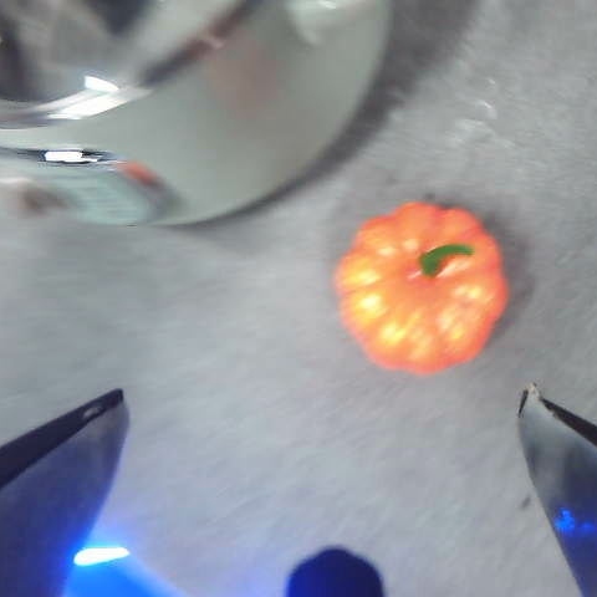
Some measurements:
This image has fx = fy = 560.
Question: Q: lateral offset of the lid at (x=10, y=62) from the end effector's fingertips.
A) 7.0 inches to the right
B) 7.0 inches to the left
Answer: B

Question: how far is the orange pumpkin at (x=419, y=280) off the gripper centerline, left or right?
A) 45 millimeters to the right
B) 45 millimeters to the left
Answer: A

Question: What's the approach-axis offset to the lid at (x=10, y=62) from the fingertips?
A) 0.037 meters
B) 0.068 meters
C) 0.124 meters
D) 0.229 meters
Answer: D

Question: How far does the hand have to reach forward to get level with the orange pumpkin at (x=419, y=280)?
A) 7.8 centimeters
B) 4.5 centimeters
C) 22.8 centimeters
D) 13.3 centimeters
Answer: D

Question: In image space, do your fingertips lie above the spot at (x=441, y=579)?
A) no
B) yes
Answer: B

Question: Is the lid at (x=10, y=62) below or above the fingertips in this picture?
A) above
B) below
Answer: A

